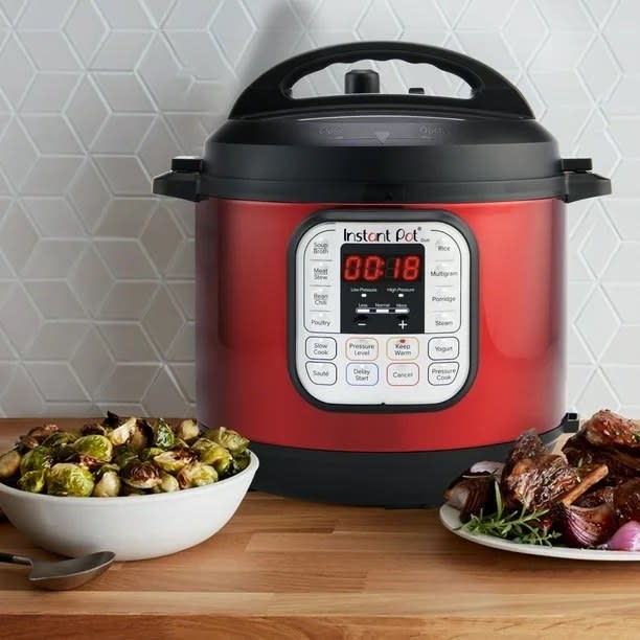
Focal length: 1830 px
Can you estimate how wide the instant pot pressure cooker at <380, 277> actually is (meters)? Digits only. 0.320
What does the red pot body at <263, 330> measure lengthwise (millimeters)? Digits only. 255
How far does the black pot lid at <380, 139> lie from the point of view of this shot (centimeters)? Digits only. 124.6
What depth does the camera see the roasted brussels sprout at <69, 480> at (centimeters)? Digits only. 114.5
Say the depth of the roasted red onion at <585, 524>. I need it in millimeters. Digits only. 1163
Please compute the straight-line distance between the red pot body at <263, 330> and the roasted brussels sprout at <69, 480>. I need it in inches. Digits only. 8.0
